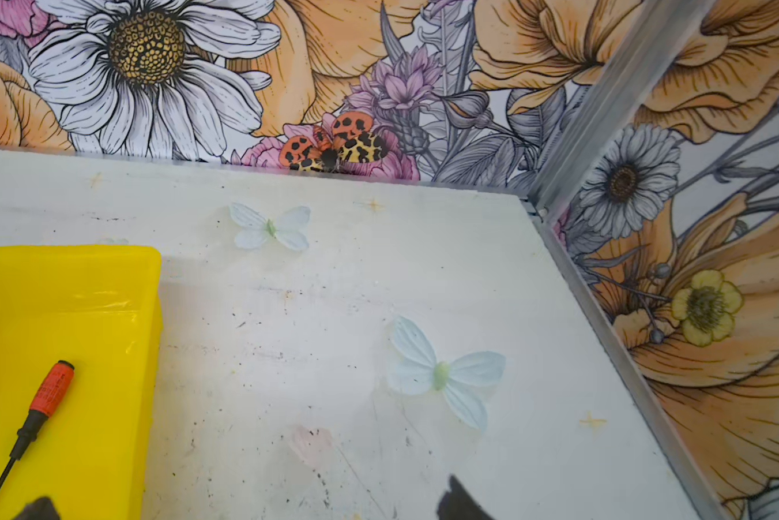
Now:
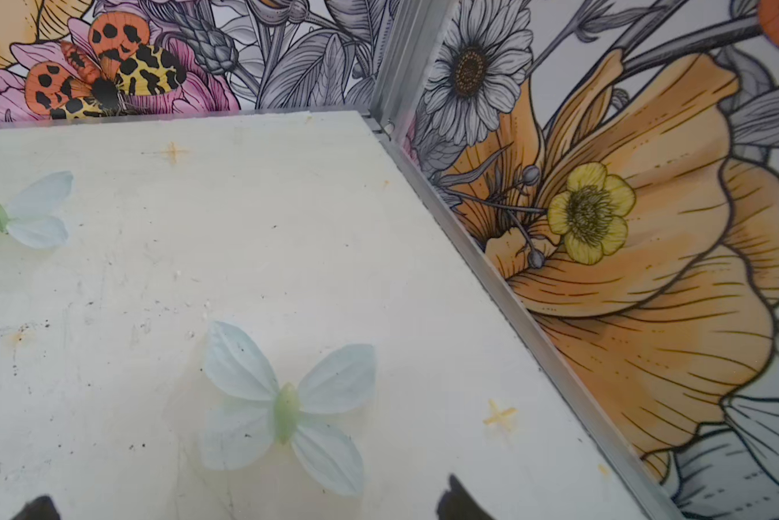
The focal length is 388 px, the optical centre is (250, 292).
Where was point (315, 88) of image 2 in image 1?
[483, 173]
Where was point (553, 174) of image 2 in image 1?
[681, 273]
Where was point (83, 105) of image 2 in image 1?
[312, 163]
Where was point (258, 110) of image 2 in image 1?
[434, 183]
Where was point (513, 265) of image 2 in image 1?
[636, 339]
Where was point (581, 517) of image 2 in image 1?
[641, 493]
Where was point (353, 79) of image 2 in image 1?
[517, 170]
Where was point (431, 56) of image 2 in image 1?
[591, 164]
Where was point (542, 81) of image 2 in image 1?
[682, 202]
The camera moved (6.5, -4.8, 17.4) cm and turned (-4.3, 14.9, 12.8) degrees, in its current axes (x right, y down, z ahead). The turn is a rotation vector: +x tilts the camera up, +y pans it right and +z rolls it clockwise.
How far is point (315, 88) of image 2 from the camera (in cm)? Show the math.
Same point in image 1: (483, 173)
Lens distortion: small, but non-square pixels can throw off triangulation
Estimated depth ≈ 42.5 cm
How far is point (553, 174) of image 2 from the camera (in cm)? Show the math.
Same point in image 1: (681, 273)
Lens distortion: small
With the camera's turn undone = (681, 273) rotated by (4.3, -14.9, -12.8) degrees = (493, 183)
Shift in x = 493 - 553 = -60 px
Pixels from centre = 493 - 250 = 243 px
Depth = (focal length * move right - pixels from centre * move ahead) / shift = (388 * 6.5 - 243 * 17.4) / (-60) = (2522 - 4228.2) / (-60) = -1706.2 / (-60) = 28.4 cm
